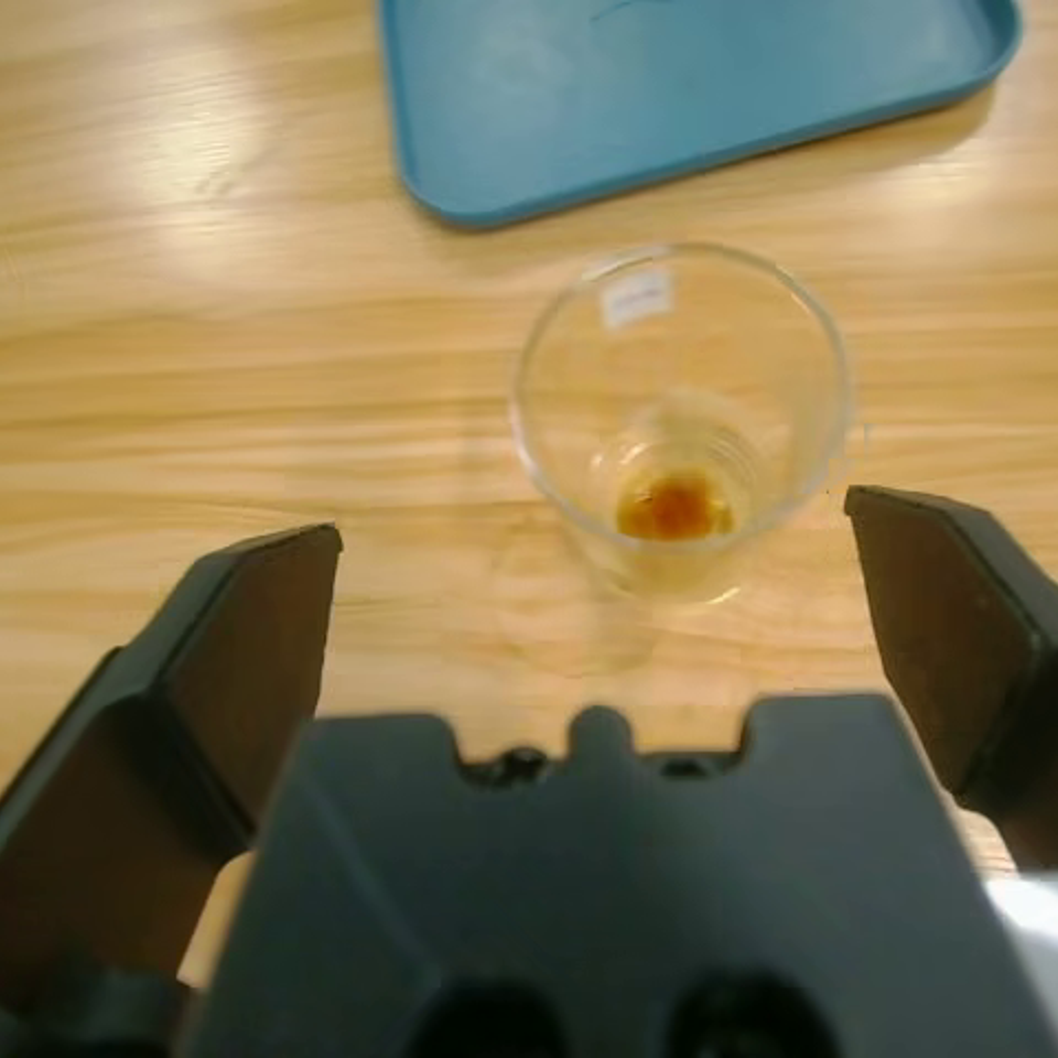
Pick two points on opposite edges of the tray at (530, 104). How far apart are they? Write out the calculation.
Actual size ≈ 20.2 cm
Edge pixels: (393, 113), (909, 113)
Apparent size = 909 - 393 = 516 px
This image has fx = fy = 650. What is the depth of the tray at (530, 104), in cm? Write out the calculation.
Distance = focal length * actual size / apparent size = 650 * 20.2 / 516 = 25.4 cm
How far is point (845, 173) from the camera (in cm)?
24.0
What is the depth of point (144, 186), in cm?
28.7
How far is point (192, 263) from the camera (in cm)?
27.3
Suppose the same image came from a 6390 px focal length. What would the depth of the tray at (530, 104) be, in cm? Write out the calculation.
Distance = focal length * actual size / apparent size = 6390 * 20.2 / 516 = 250.2 cm
